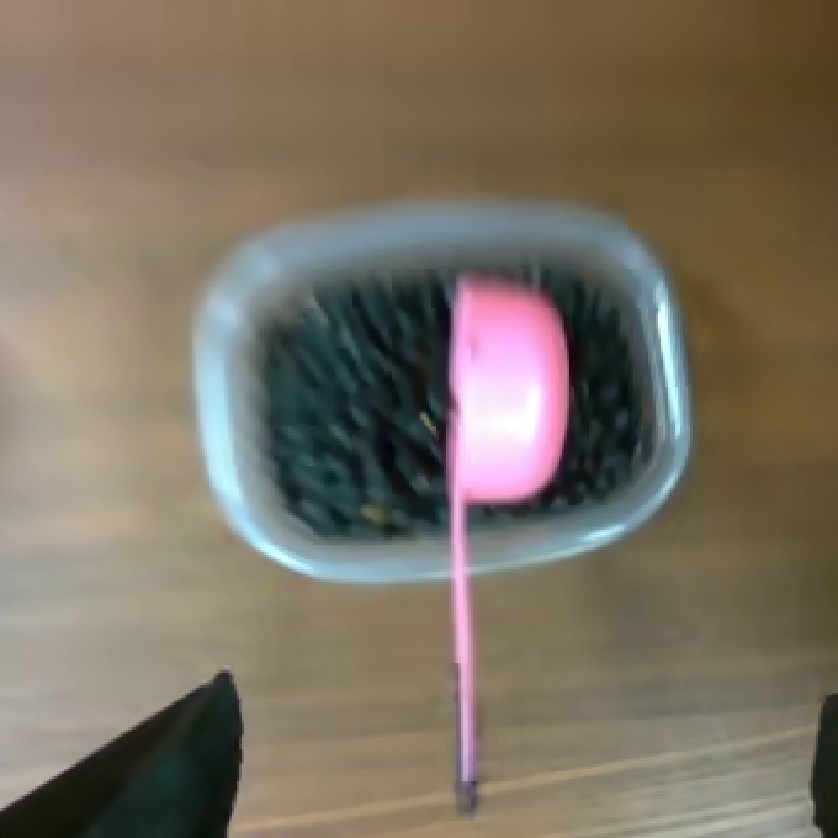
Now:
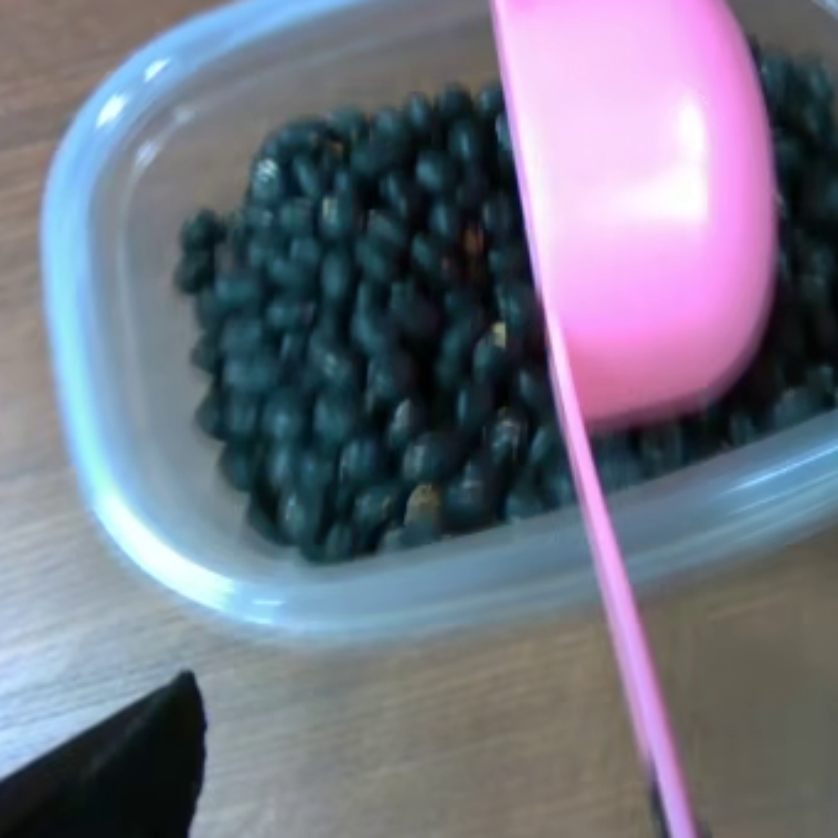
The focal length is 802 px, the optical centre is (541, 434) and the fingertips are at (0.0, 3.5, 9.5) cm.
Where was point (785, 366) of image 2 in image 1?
[564, 478]
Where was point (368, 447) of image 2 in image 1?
[350, 479]
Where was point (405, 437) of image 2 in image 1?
[370, 477]
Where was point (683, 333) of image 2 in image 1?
[514, 480]
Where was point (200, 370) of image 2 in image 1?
[267, 418]
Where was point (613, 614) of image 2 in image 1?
[461, 600]
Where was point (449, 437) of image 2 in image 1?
[392, 479]
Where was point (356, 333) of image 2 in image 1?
[350, 413]
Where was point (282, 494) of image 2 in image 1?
[302, 494]
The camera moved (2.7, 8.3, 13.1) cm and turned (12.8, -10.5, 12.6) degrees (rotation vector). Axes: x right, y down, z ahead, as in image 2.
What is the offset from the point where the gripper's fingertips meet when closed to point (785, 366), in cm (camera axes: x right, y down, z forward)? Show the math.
Same point in image 1: (564, 478)
Lens distortion: small
Without the rotation = (564, 478) rotated by (-12.8, 10.5, -12.6) degrees = (747, 642)
Disparity in y = 642 - 366 = 276 px
Pixels from centre = 642 - 434 = 208 px
Depth = (focal length * move down - pixels from centre * move ahead) / disparity = (802 * 8.3 - 208 * 13.1) / 276 = (6656.6 - 2724.8) / 276 = 3931.8 / 276 = 14.2 cm
Right of the camera = (x - centre x) * depth / focal length = (785 - 541) * 14.2 / 802 = 4.3 cm
Down from the camera = (y - centre y) * depth / focal length = (366 - 434) * 14.2 / 802 = -1.2 cm
Offset = (right, down, depth) - fingertips = (4.3, -1.2, 14.2) - (0.0, 3.5, 9.5) = (4.3, -4.7, 4.7) cm
Would closing now pinch that exact spot? no
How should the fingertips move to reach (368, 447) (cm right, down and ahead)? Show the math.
Same point in image 1: (350, 479)
Lens distortion: small
Without the rotation = (350, 479) rotated by (-12.8, 10.5, -12.6) degrees = (530, 686)
Disparity in y = 686 - 447 = 239 px
Pixels from centre = 686 - 434 = 252 px
Depth = (focal length * move down - pixels from centre * move ahead) / disparity = (802 * 8.3 - 252 * 13.1) / 239 = (6656.6 - 3301.2) / 239 = 3355.4 / 239 = 14.0 cm
Right of the camera = (x - centre x) * depth / focal length = (368 - 541) * 14.0 / 802 = -3.0 cm
Down from the camera = (y - centre y) * depth / focal length = (447 - 434) * 14.0 / 802 = 0.2 cm
Offset = (right, down, depth) - fingertips = (-3.0, 0.2, 14.0) - (0.0, 3.5, 9.5) = (-3.0, -3.3, 4.5) cm
Would closing now pinch that exact spot? no
